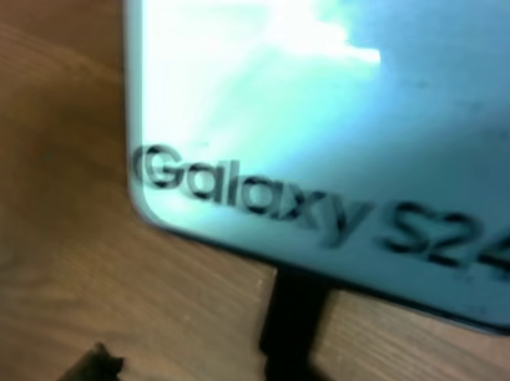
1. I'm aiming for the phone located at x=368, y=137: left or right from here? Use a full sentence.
Horizontally, the phone located at x=368, y=137 is offset from the gripper to the right.
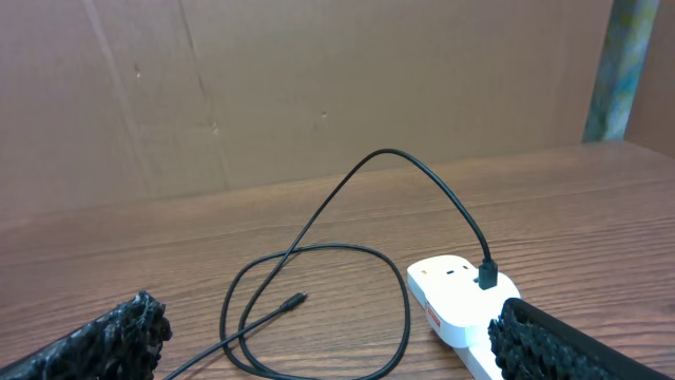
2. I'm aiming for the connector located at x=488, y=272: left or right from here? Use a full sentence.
Horizontally, the connector located at x=488, y=272 is offset from the gripper to the right.
